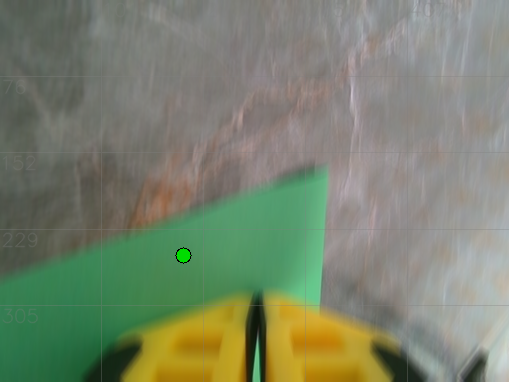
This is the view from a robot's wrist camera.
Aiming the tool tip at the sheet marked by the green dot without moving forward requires 16 millimeters to the left and 29 millimeters up.
